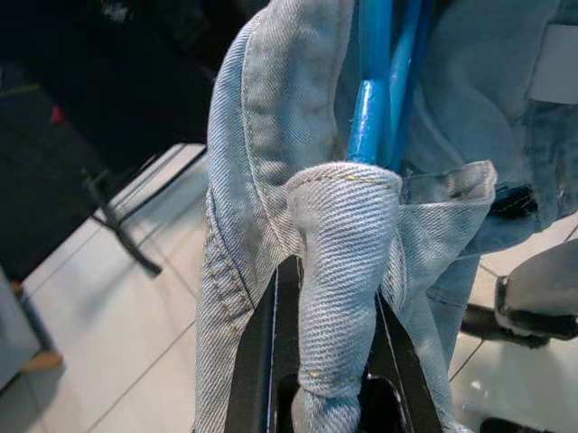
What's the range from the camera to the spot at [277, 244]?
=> About 11.3cm from the camera.
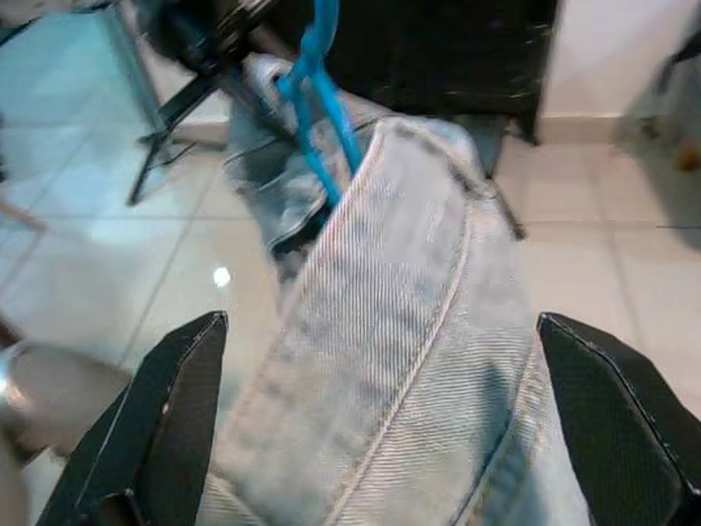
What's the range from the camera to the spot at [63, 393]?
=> About 44.1cm from the camera.
